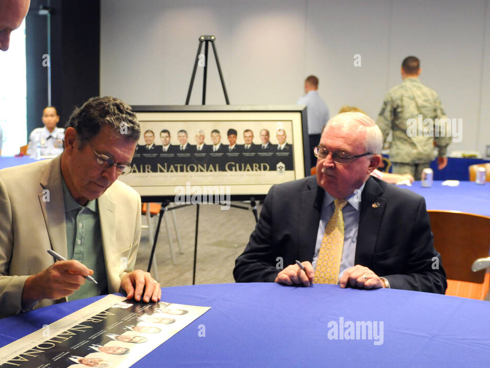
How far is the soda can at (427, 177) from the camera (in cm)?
447.3
